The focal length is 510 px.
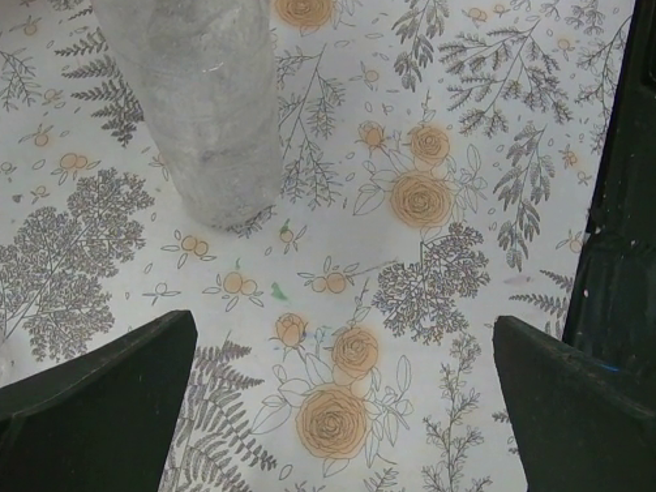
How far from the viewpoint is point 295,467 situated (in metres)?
0.271

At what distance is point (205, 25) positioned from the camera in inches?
6.78

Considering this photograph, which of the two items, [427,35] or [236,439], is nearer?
[236,439]

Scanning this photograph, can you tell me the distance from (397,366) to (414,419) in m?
0.031

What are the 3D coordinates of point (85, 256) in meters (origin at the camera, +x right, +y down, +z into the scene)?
(-0.144, 0.006, 0.307)

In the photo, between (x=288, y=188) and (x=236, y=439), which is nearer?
(x=236, y=439)

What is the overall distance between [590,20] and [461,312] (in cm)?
25.7

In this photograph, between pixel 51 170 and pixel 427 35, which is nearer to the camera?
pixel 51 170

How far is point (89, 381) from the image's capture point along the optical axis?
93 millimetres

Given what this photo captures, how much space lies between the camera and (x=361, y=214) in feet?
1.060

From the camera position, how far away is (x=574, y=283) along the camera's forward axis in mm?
313

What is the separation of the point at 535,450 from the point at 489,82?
300 mm

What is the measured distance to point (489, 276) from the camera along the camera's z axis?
0.312 m

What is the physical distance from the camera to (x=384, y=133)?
344 mm

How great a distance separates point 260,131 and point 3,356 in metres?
0.194

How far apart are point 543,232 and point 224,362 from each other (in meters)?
0.213

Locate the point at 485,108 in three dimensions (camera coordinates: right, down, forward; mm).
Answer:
(110, -95, 354)

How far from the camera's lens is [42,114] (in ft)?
1.111

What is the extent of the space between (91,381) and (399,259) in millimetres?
238

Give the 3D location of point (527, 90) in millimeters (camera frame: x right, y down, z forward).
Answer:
(142, -110, 361)

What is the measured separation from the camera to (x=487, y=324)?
0.302 meters

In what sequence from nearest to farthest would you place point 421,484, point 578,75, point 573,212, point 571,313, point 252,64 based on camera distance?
1. point 252,64
2. point 421,484
3. point 571,313
4. point 573,212
5. point 578,75

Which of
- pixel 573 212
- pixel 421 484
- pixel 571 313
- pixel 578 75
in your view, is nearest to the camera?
pixel 421 484
